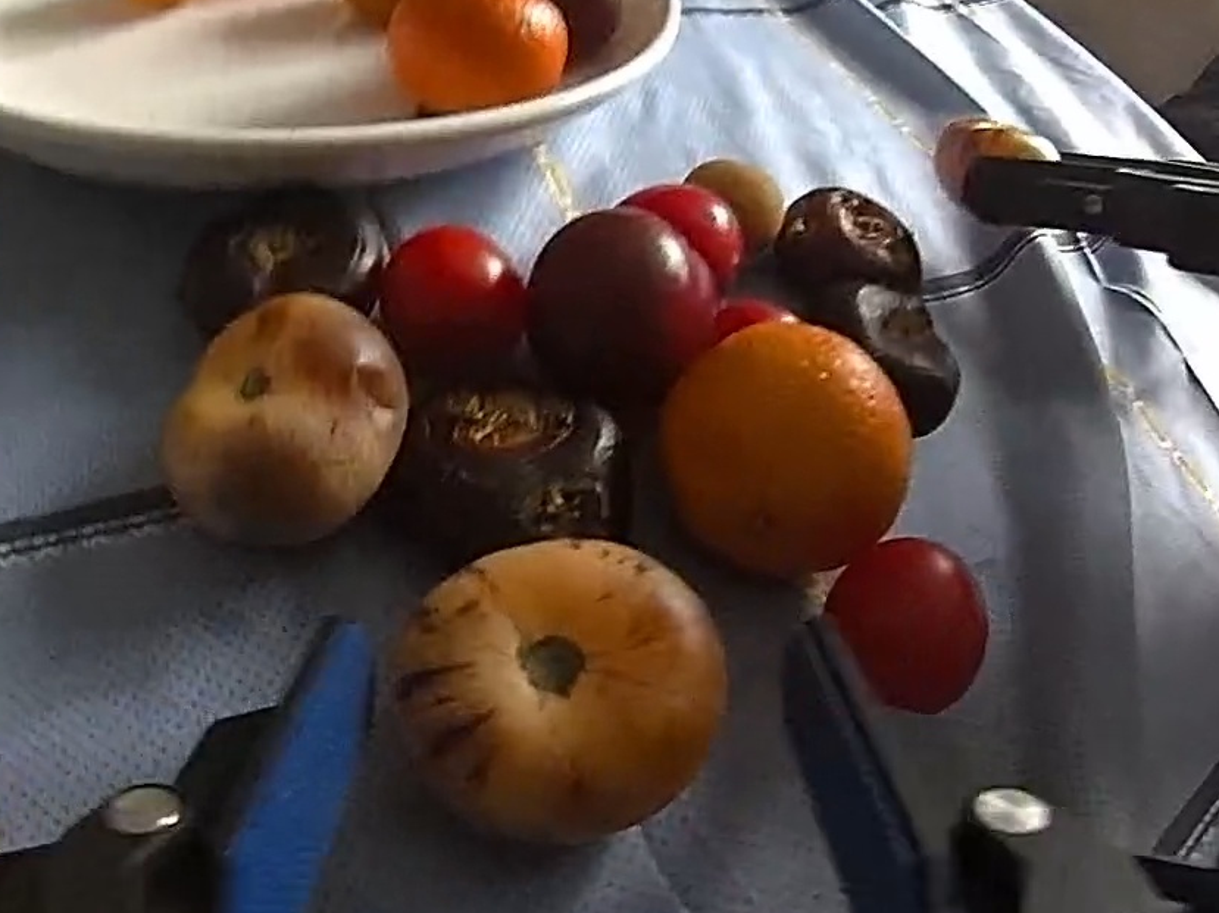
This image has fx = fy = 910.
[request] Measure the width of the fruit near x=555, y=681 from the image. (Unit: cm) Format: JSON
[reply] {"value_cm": 4.6}
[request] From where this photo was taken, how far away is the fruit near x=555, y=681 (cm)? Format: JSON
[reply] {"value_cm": 11.8}
